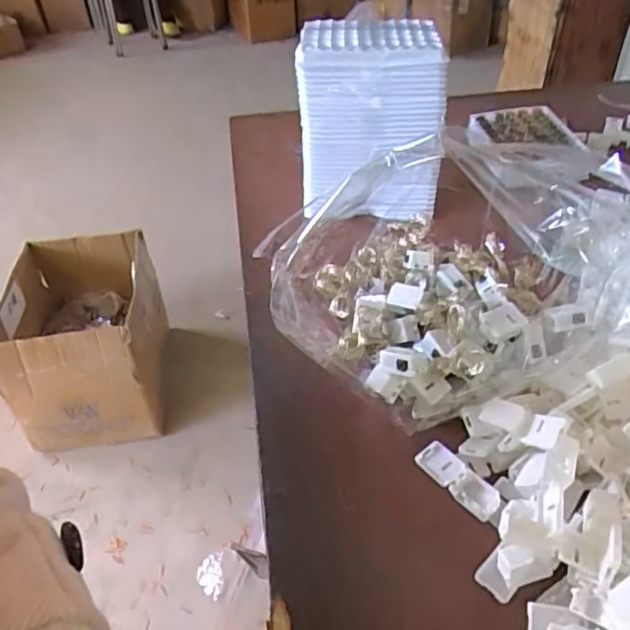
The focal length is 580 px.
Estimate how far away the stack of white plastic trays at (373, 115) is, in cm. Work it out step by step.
Opposite edges: (380, 20), (380, 217)
Physical size ≈ 18.9 cm
Size in the image = 217 - 20 = 197 px
Distance from the camera = focal length * physical size / size in the image = 580 * 18.9 / 197 = 55.6 cm
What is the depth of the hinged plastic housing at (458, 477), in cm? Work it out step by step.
Opposite edges: (420, 451), (499, 518)
Physical size ≈ 6.3 cm
Size in the image = sqrt((499 - 420)^2 + (518 - 451)^2) = 104 px
Distance from the camera = focal length * physical size / size in the image = 580 * 6.3 / 104 = 35.1 cm
